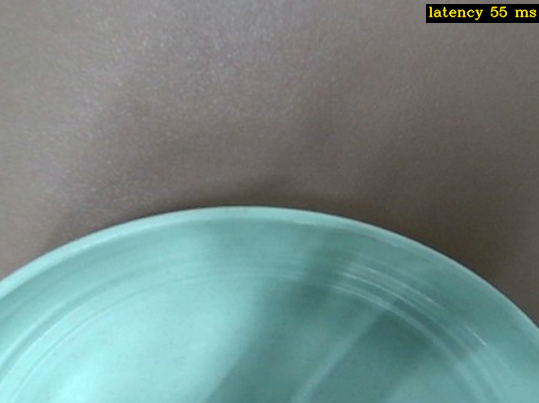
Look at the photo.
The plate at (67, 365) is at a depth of 152mm.
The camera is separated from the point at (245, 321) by 154mm.
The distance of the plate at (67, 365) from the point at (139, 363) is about 19mm.
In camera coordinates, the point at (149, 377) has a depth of 155mm.
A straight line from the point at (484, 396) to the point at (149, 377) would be 92mm long.
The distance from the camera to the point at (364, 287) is 145mm.
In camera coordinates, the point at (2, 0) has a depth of 149mm.
